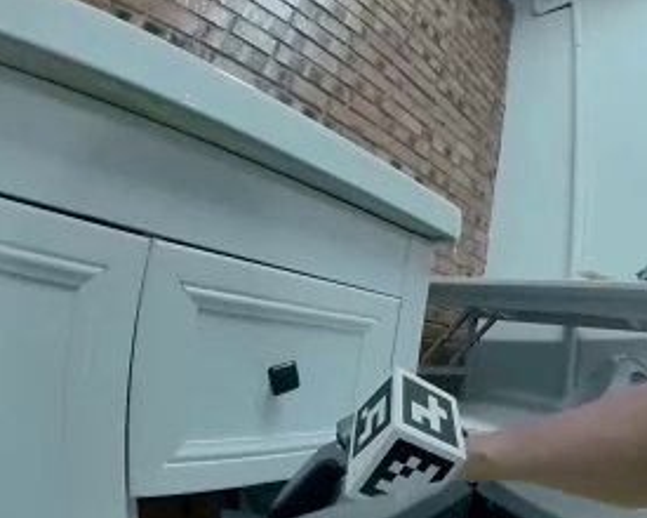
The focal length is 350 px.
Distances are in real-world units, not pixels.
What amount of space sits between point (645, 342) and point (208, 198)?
103.9 cm

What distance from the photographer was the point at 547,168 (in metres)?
1.114

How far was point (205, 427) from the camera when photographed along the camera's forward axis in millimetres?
329

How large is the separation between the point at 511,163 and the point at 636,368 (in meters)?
0.995

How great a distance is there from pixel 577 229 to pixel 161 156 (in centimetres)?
114.9

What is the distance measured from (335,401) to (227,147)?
0.952 ft

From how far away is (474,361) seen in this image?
1083mm

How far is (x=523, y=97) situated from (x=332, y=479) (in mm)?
1558

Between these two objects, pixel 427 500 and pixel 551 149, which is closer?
pixel 427 500

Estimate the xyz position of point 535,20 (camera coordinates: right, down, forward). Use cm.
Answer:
(90.1, -118.8, 133.2)

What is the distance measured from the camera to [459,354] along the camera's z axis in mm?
1047

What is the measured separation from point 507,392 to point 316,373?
85.4 centimetres

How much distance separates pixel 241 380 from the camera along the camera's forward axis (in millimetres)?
349

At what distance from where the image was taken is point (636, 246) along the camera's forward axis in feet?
2.597

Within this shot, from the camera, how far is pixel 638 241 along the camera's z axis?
0.788m

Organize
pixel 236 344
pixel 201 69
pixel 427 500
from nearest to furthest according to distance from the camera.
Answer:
1. pixel 427 500
2. pixel 201 69
3. pixel 236 344

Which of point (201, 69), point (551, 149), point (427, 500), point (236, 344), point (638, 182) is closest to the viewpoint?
point (427, 500)

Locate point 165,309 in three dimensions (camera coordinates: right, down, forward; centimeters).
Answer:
(-13.8, 4.1, 31.9)

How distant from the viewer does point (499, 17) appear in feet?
4.540

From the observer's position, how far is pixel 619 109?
91.7cm

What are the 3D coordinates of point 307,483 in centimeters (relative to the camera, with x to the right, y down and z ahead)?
(-2.7, 20.6, 30.4)

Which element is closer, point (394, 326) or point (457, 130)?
point (394, 326)

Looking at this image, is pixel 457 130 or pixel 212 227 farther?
pixel 457 130
